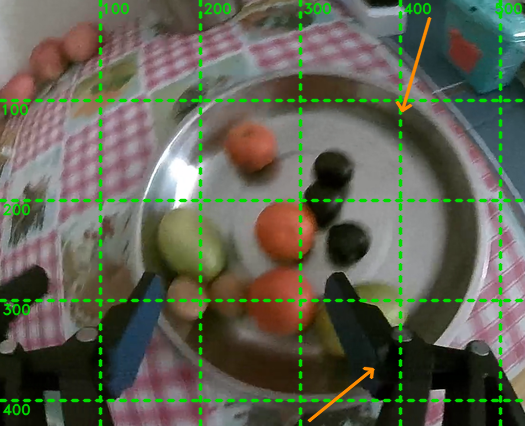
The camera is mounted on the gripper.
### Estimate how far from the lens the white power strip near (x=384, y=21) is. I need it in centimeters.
24.1

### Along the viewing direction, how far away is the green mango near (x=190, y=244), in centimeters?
16.8

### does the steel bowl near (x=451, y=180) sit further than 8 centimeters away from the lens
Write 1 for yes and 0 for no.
1

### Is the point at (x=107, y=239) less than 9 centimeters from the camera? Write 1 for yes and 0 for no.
0

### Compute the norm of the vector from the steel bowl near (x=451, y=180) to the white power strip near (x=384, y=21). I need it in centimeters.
19.8

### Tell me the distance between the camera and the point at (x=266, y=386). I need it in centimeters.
13.4

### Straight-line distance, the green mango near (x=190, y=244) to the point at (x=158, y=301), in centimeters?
6.8

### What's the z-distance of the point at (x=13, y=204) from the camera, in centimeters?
26.9

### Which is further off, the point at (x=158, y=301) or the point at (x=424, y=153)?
point at (x=424, y=153)

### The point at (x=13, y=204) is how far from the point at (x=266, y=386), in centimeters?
36.1

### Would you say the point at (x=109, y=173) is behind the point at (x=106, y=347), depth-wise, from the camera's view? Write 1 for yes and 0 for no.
1

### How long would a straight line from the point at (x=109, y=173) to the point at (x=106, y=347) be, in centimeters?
22.4

